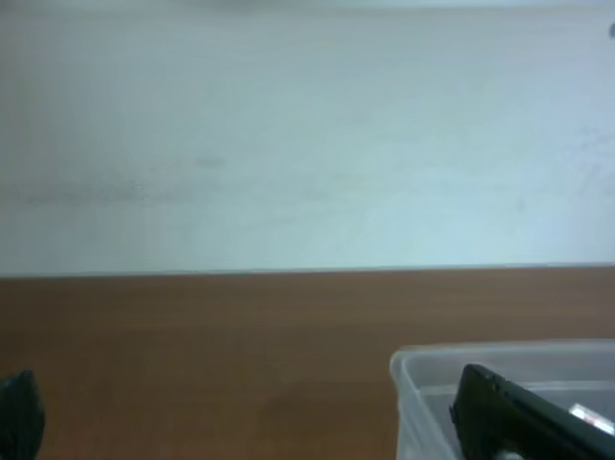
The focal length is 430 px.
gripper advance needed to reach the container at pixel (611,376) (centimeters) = 16.1
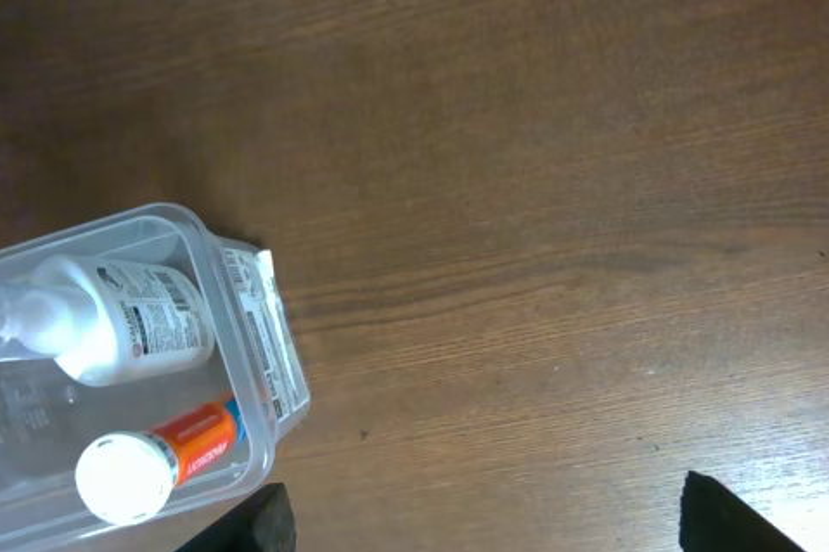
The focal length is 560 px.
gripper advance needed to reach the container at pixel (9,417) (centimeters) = 22.0
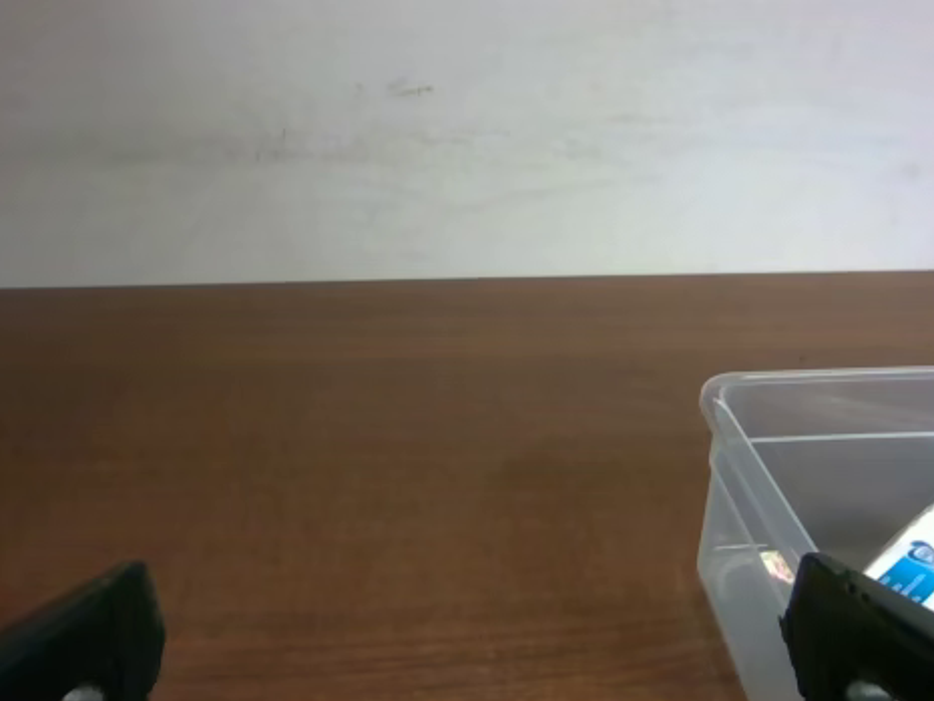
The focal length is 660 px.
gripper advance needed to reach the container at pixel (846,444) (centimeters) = 17.5
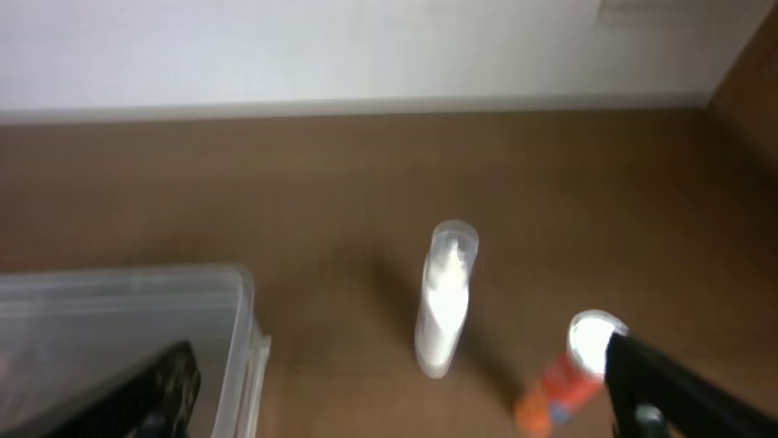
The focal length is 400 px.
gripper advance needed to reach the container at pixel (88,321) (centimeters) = 21.7
